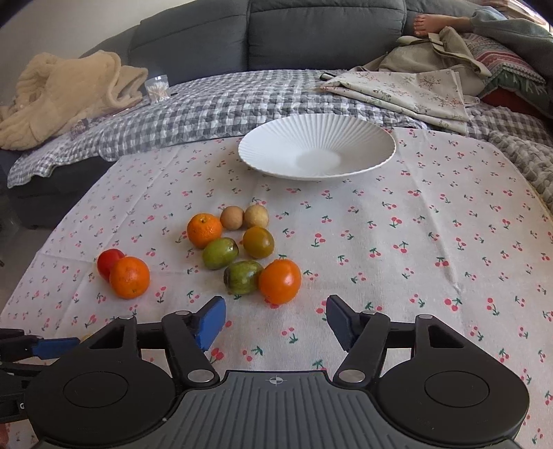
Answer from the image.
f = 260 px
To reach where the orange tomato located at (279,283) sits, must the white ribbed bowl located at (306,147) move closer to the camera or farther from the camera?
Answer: closer
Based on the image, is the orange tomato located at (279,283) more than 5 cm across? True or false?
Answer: False.
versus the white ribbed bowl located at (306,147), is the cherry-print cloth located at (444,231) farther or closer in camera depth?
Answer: closer
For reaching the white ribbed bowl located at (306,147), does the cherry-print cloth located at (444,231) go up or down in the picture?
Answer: up
